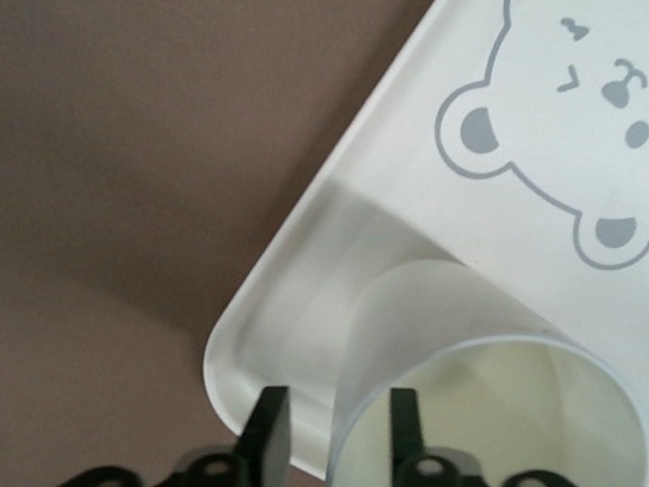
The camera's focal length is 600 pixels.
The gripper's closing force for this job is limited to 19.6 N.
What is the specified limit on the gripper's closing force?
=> 19.6 N
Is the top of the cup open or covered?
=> The top of the cup is open.
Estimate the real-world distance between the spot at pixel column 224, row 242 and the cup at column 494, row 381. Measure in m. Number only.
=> 0.105
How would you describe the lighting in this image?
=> The lighting is rather dim and uneven, with soft shadows falling on the tray and the brown surface.
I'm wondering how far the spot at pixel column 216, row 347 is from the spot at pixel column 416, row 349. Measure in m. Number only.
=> 0.088
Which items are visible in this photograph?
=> A white tray with a grey bear design, a pale translucent cup, a brown surface and the black gripper fingers are visible.
